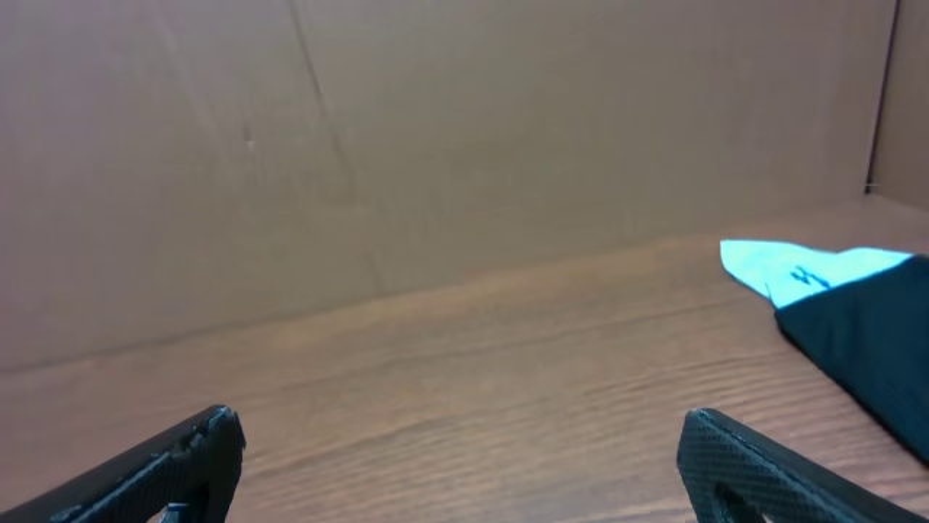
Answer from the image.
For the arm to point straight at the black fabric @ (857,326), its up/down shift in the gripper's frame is 5.4 inches down.
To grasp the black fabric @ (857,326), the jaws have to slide right.
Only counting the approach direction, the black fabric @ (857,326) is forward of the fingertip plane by 10.1 inches.
